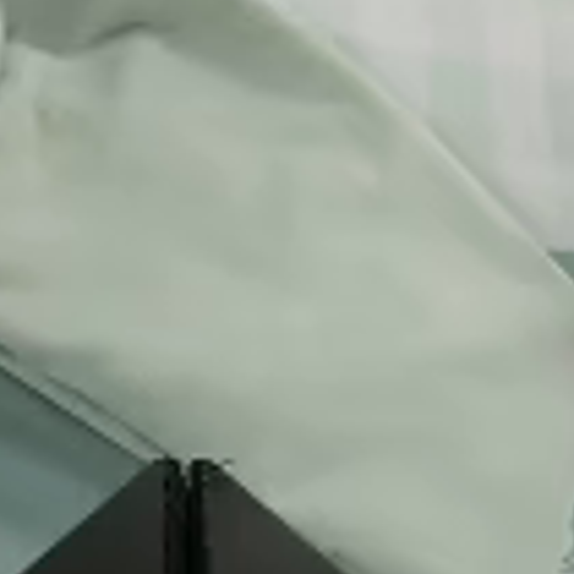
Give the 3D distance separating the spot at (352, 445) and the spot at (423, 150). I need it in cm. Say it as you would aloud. thirteen centimetres
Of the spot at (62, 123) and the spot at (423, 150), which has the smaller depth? the spot at (62, 123)
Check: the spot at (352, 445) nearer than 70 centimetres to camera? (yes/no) yes
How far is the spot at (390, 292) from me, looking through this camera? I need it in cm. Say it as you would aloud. fifty centimetres
